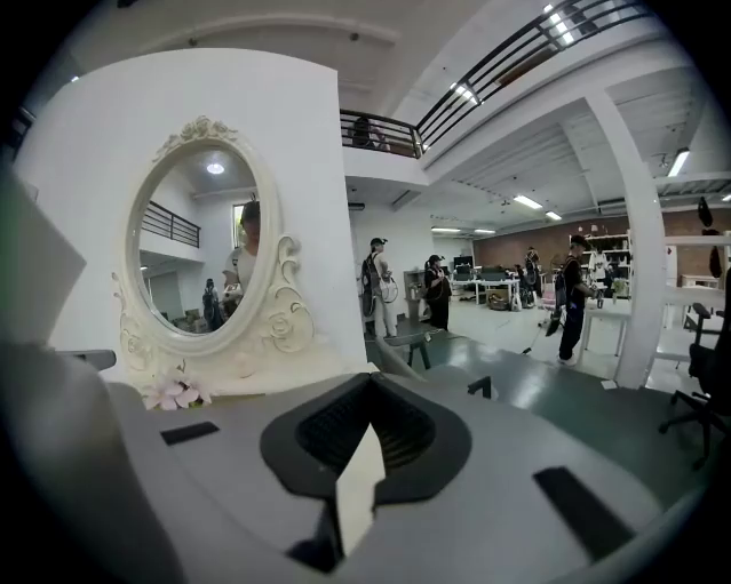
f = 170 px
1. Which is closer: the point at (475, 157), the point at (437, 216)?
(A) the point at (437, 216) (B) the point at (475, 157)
(B)
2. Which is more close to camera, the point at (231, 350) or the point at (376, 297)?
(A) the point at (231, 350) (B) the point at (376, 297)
(A)
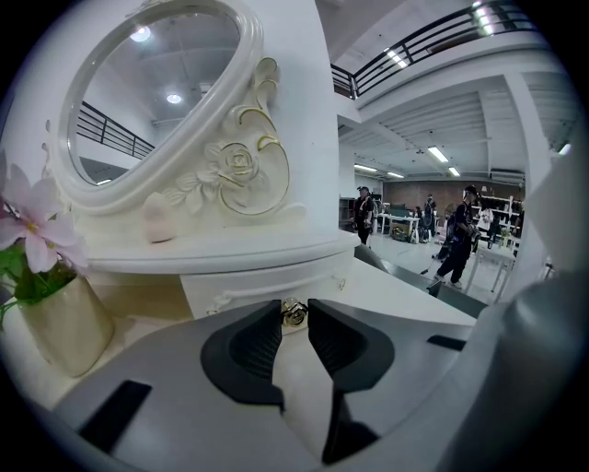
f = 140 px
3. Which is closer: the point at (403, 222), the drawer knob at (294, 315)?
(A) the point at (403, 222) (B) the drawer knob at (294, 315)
(B)
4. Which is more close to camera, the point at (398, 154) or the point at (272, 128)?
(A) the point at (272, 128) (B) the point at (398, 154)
(A)
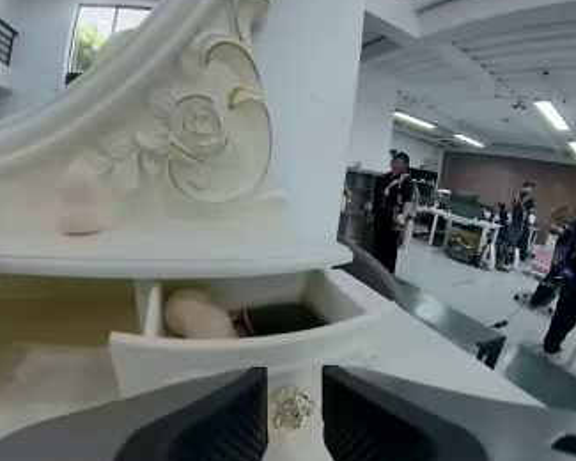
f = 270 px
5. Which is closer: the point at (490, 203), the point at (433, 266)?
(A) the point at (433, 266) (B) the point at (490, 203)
(A)
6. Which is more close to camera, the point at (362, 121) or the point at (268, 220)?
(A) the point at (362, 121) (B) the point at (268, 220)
(B)
